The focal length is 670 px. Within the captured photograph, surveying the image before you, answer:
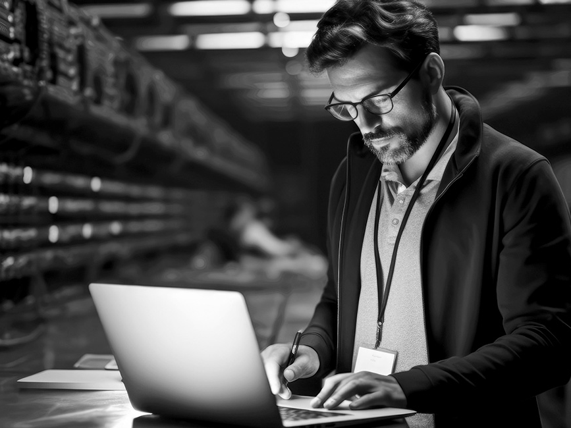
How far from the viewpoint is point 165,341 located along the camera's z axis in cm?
122

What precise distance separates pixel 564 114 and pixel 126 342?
384 inches

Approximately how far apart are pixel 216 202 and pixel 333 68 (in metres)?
8.22

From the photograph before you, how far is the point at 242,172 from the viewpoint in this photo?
9.69 meters

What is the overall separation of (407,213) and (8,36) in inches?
57.0

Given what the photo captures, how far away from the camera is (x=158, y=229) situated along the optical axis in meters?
6.35

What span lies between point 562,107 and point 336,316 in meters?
9.17

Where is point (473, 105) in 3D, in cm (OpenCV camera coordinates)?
(45, -26, 160)

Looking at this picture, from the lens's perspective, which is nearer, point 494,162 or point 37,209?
point 494,162

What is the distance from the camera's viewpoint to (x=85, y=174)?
13.8 ft

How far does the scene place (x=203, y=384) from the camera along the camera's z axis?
1.21 meters

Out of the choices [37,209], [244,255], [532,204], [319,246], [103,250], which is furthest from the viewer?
[319,246]

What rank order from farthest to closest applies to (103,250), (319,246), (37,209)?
(319,246) > (103,250) > (37,209)

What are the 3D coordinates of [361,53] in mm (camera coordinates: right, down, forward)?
(169, -358, 1485)

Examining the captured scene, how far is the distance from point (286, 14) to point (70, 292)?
2870 millimetres

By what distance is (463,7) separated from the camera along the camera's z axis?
5.34 metres

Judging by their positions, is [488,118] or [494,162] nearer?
[494,162]

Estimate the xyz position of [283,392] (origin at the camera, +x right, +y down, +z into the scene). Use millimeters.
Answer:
(-4, 372, 1385)

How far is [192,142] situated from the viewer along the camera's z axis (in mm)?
5785

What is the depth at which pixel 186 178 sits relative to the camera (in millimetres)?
7245

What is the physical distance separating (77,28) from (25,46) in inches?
24.1

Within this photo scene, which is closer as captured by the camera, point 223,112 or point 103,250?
point 103,250

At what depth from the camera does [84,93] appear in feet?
9.46
